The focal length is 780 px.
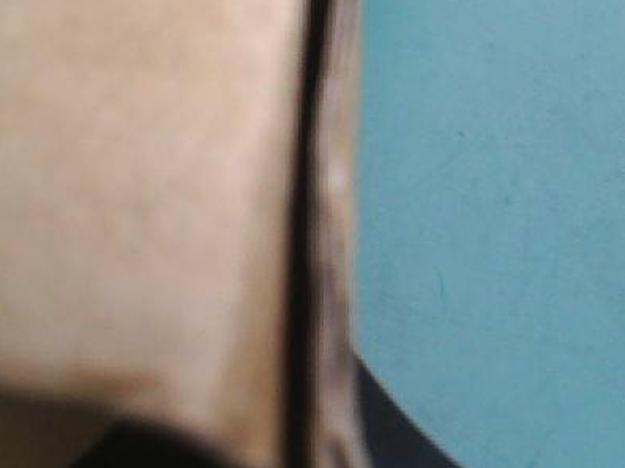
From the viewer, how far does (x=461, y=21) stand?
0.274 meters

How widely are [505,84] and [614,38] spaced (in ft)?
0.147

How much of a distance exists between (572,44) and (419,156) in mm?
72

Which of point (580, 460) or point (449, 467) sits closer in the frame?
point (449, 467)

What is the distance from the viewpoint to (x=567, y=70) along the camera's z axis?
0.270 meters

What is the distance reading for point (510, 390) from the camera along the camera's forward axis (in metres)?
0.229

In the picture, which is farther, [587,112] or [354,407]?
[587,112]

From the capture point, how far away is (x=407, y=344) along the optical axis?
23.1 cm

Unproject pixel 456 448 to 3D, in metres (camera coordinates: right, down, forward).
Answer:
(0.038, 0.057, 0.222)

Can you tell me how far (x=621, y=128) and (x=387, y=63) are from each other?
3.09 inches

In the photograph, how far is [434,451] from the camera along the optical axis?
82 millimetres

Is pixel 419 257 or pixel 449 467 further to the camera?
pixel 419 257

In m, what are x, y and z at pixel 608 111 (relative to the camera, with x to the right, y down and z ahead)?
(0.098, -0.041, 0.265)

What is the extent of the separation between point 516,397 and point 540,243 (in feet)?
0.156

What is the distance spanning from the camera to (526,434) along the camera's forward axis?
0.226 metres

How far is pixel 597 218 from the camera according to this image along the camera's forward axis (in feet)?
0.823

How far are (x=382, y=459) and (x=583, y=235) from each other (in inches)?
7.33

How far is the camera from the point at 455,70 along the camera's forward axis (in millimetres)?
266

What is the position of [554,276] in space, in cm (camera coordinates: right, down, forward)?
(7.2, 1.2, 24.3)

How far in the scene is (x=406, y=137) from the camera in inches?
10.05

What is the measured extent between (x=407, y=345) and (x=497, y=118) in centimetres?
8.3
